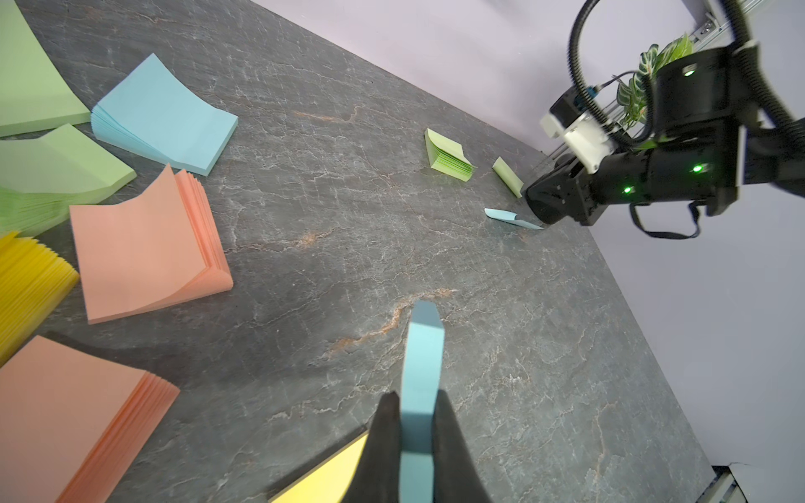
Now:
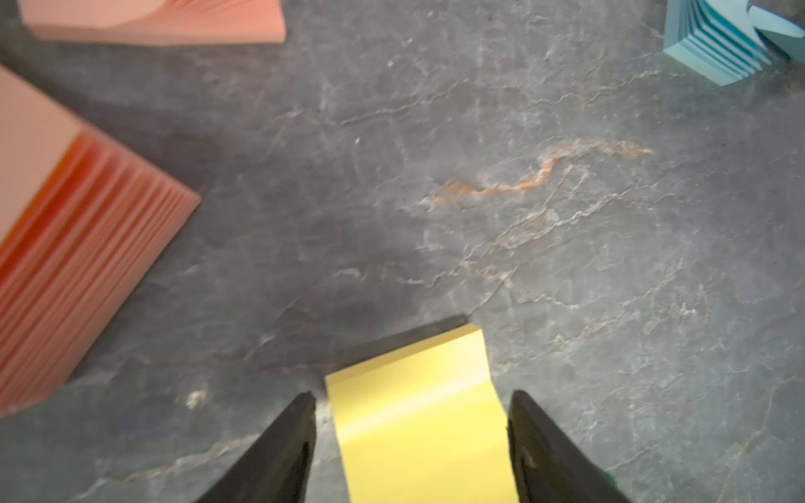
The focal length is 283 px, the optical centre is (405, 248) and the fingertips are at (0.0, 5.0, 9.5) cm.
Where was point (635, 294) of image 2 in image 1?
[476, 377]
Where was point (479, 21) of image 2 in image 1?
[340, 251]
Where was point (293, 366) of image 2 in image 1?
[243, 499]
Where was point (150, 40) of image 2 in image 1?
[154, 308]
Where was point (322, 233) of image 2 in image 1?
[259, 393]
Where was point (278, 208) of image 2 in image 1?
[229, 385]
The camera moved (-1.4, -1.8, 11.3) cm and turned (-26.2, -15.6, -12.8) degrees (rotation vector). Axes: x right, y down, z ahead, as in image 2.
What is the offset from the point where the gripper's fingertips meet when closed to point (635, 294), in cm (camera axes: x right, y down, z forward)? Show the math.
In image 1: (476, 377)
Lens distortion: small
Without the rotation = (476, 377) rotated by (26.2, 15.6, 12.8) degrees = (536, 266)
Parallax in x = 536 − 635 = -99 px
Pixels from centre = 536 − 405 = 131 px
Depth = (focal length × move right − pixels from centre × move ahead) ÷ parallax = (283 × (-1.4) − 131 × 11.3) ÷ (-99) = (-396.2 − 1480.3) ÷ (-99) = -1876.5 ÷ (-99) = 19.0 cm
Right of the camera ≈ 15.5 cm
Down from the camera ≈ 2.9 cm
Offset = (right, down, depth) − fingertips = (15.5, 2.9, 19.0) − (0.0, 5.0, 9.5) = (15.5, -2.1, 9.5) cm
If I closed now, would that point be between the fingertips? no
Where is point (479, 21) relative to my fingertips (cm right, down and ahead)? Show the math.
In image 1: (340, 251)
Lens distortion: small, but non-square pixels can throw off triangulation
Depth ≈ 15.1 cm
Right of the camera ≈ 3.9 cm
Down from the camera ≈ -11.3 cm
Offset = (right, down, depth) − fingertips = (3.9, -11.3, 15.1) − (0.0, 5.0, 9.5) = (3.9, -16.3, 5.6) cm
If I closed now, would that point be between the fingertips? no
